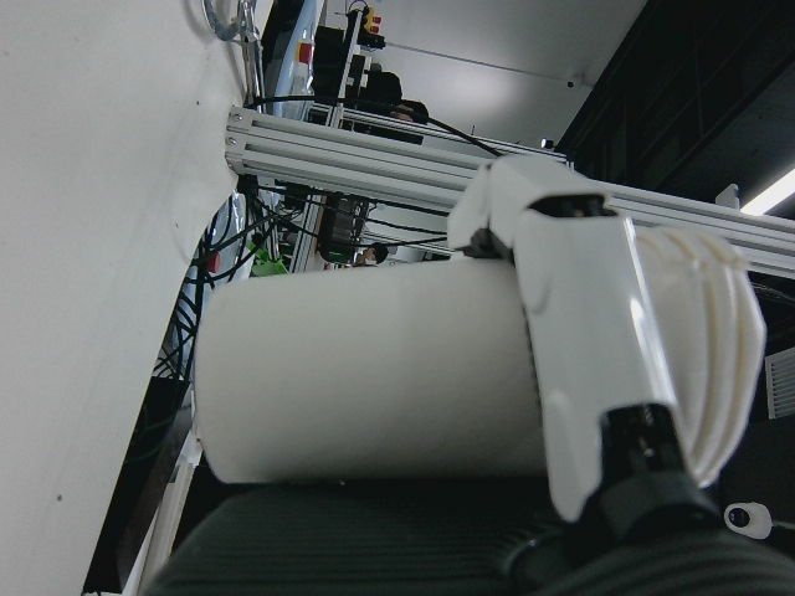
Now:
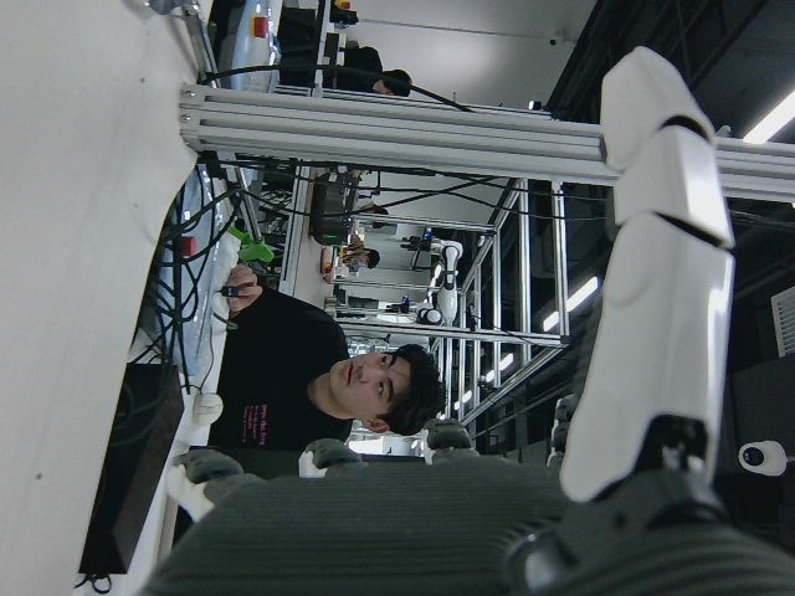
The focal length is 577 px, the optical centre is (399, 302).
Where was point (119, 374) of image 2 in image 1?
[143, 390]
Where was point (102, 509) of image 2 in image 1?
[106, 527]
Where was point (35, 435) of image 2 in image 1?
[61, 455]
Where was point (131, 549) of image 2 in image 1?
[127, 570]
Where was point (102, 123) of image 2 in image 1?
[159, 144]
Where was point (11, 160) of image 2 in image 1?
[77, 181]
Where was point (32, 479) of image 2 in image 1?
[53, 501]
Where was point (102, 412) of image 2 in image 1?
[122, 432]
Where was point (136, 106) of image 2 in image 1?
[189, 128]
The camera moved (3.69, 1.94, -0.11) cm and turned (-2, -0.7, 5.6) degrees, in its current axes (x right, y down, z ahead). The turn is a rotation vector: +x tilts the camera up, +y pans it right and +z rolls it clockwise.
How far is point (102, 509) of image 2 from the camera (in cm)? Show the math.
Same point in image 1: (106, 527)
Lens distortion: small
Without the rotation = (106, 527) rotated by (2, 0.7, -5.6) degrees = (141, 529)
Parallax in x = 141 - 102 = 39 px
Pixels from centre = 141 - 399 = -258 px
Depth = (focal length * move right - pixels from centre * move ahead) / parallax = (577 * 3.69 - (-258) * (-0.11)) / 39 = (2129.13 - 28.38) / 39 = 2100.75 / 39 = 53.9 cm
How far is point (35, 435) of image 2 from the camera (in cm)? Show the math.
Same point in image 1: (61, 455)
Lens distortion: small
Without the rotation = (61, 455) rotated by (2, 0.7, -5.6) degrees = (89, 464)
Parallax in x = 89 - 35 = 54 px
Pixels from centre = 89 - 399 = -310 px
Depth = (focal length * move right - pixels from centre * move ahead) / parallax = (577 * 3.69 - (-310) * (-0.11)) / 54 = (2129.13 - 34.1) / 54 = 2095.03 / 54 = 38.8 cm
